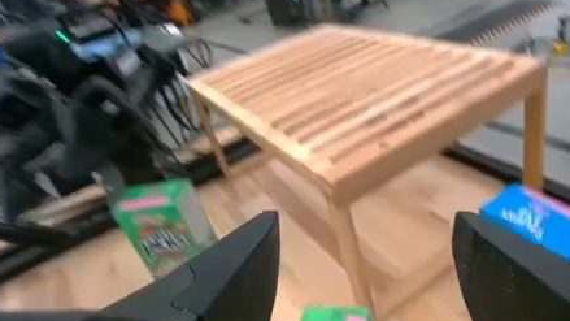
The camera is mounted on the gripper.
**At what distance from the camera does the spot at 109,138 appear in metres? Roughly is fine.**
roughly 0.48 m

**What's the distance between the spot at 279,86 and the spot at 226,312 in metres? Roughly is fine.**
roughly 0.46 m

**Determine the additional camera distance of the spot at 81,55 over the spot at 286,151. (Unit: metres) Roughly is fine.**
roughly 0.17 m

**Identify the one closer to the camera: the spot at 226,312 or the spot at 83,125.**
the spot at 226,312

